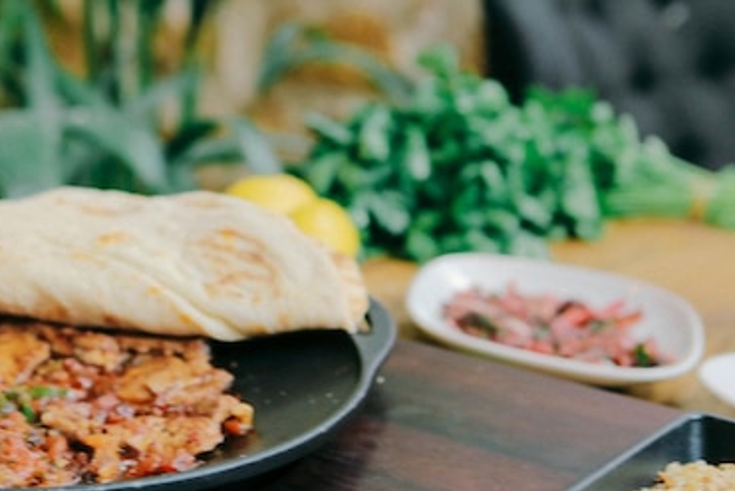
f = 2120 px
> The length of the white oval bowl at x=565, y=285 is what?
6.0 inches
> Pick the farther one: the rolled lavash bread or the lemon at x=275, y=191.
the lemon
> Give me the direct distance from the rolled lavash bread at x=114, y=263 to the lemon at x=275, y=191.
11.6 inches
